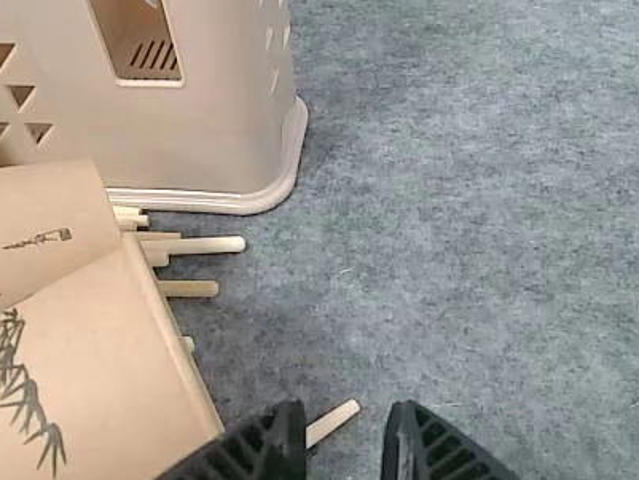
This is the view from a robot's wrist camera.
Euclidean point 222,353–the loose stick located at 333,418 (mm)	45
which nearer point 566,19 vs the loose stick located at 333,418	loose stick located at 333,418
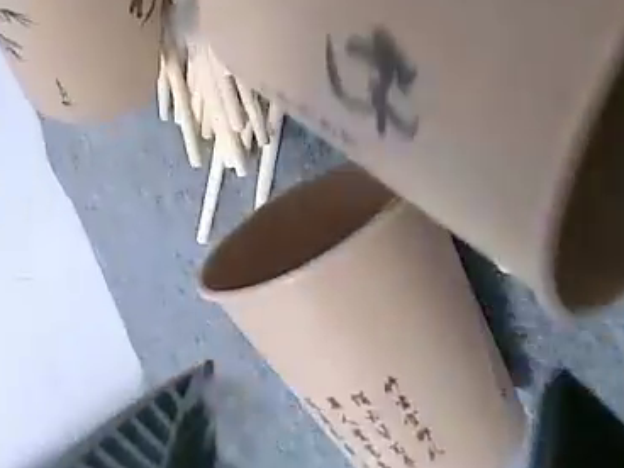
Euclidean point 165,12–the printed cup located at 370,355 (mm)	141
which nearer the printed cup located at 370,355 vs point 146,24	printed cup located at 370,355
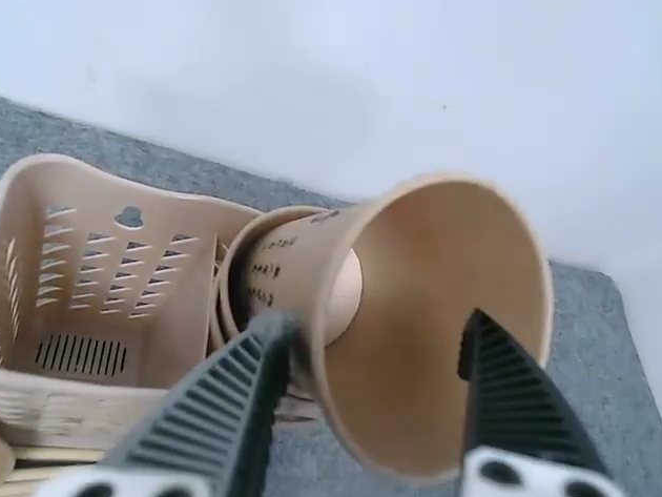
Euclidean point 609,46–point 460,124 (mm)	113
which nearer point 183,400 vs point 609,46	point 183,400
